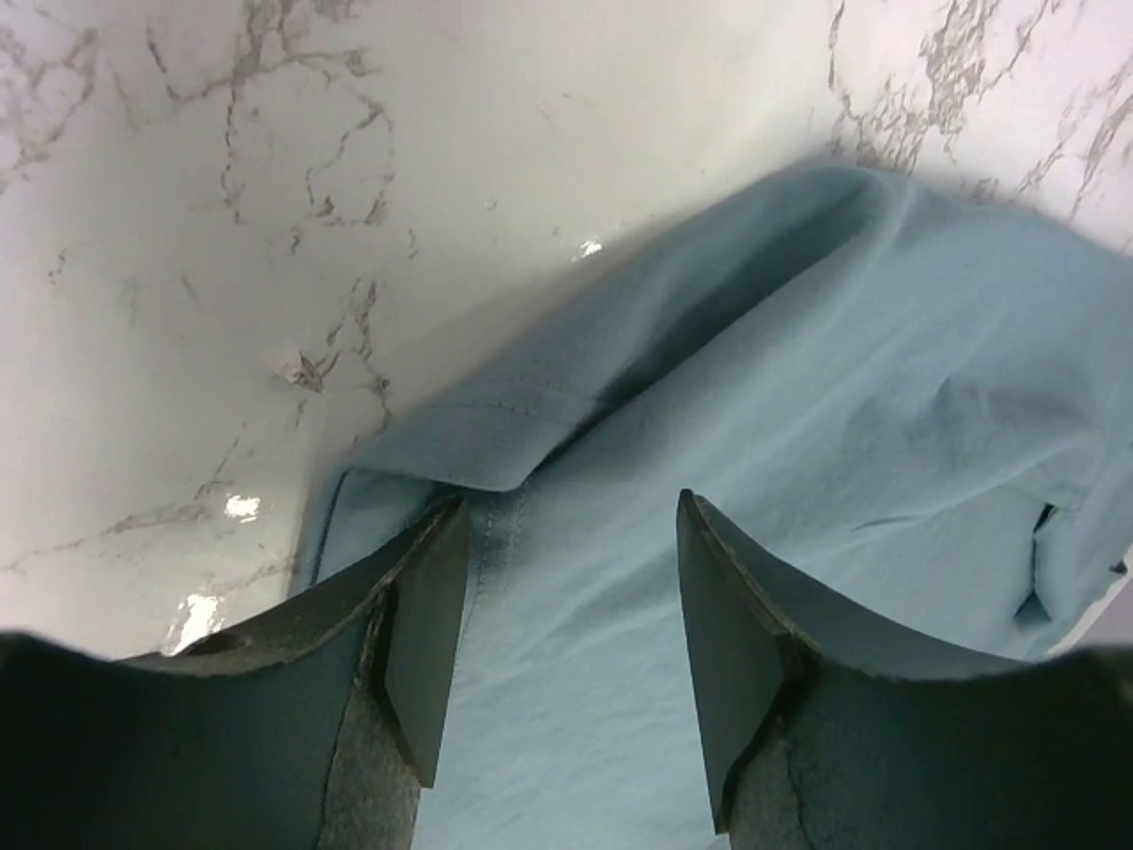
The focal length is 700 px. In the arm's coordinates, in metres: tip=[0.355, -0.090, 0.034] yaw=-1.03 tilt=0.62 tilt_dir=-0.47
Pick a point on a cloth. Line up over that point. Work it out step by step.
Cloth: pixel (878, 363)
Spot straight below the gripper: (535, 479)
Gap right in the picture ≈ 0.120 m
Gap up in the picture ≈ -0.003 m
Picture right, in the arm's axes = (cos(yaw), sin(yaw)) = (cos(-1.03), sin(-1.03)) = (0.515, -0.857)
Picture up, in the arm's axes = (-sin(yaw), cos(yaw)) = (0.857, 0.515)
Move = gap right × picture right + gap up × picture up = 0.120 × (0.515, -0.857) + (-0.003) × (0.857, 0.515) = (0.059, -0.104) m
Target = tip + move = (0.355, -0.090) + (0.059, -0.104) = (0.414, -0.194) m
Distance to move = √(0.059² + (-0.104)²) = 0.120 m
Lined up before moving (within 0.02 m)? 0.120 ≥ 0.02, so no
